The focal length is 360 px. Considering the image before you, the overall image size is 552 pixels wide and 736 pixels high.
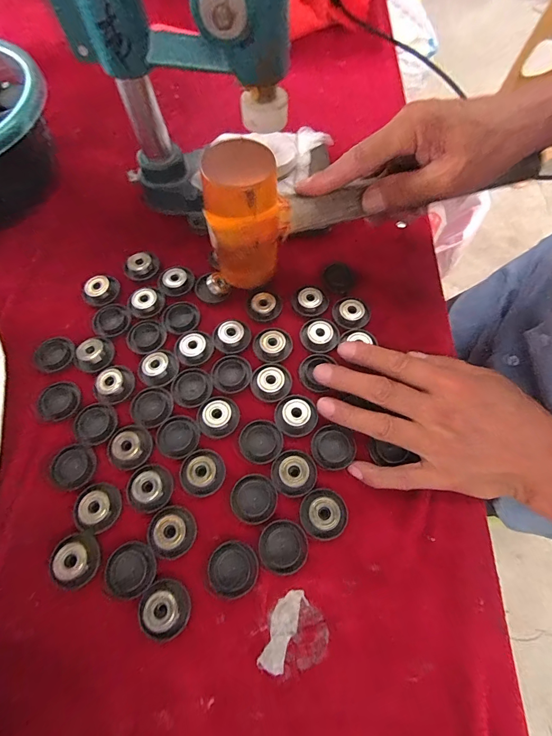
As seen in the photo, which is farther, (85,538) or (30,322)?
(30,322)

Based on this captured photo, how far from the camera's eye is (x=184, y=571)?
24.0cm

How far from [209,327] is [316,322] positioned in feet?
0.314

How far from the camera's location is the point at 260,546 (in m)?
0.243

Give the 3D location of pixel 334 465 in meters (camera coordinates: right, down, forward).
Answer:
(0.043, 0.072, 0.262)

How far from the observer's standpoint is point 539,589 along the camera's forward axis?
0.843 metres

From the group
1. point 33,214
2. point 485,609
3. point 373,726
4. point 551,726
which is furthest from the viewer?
point 551,726

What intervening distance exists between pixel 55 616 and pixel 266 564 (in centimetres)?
14.1

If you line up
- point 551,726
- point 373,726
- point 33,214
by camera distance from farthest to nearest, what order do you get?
1. point 551,726
2. point 33,214
3. point 373,726

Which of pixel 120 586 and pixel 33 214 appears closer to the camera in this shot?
pixel 120 586

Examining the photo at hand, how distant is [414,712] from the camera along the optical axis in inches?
8.29

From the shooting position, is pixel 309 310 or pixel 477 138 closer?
pixel 477 138

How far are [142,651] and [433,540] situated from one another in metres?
0.204

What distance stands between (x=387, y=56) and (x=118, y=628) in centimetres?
70.2

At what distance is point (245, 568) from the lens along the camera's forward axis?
0.777ft

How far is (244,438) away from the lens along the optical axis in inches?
10.78

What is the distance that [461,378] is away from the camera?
25.7 cm

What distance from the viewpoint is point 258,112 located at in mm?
298

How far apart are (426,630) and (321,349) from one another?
0.681ft

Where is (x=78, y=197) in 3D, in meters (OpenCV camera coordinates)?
(-0.219, -0.189, 0.395)

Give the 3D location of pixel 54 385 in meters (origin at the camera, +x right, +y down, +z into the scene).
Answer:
(-0.183, 0.015, 0.294)

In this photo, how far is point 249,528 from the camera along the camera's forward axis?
24.8 cm
